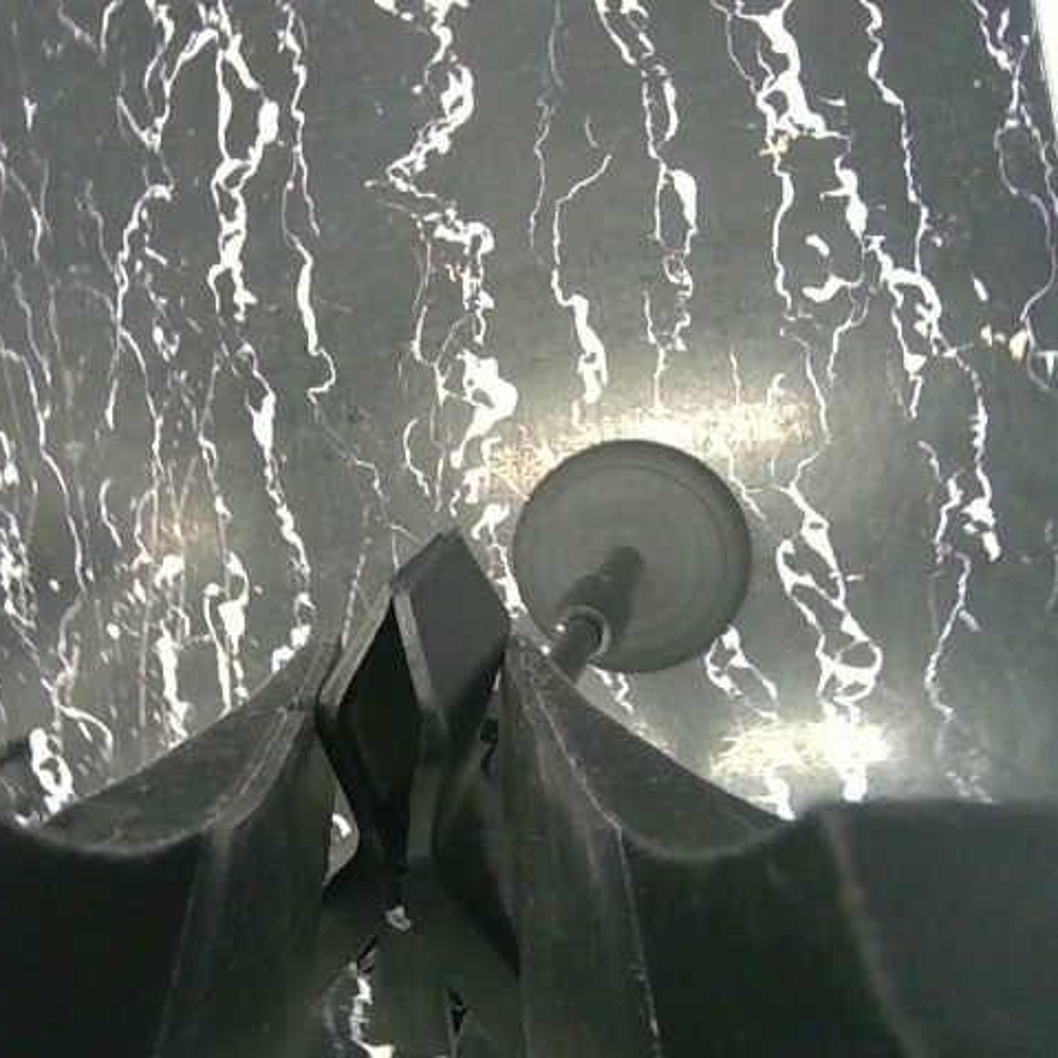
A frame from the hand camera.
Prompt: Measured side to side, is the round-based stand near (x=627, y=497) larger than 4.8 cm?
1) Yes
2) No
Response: 1

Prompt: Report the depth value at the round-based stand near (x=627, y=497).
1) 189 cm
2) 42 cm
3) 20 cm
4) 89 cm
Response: 2

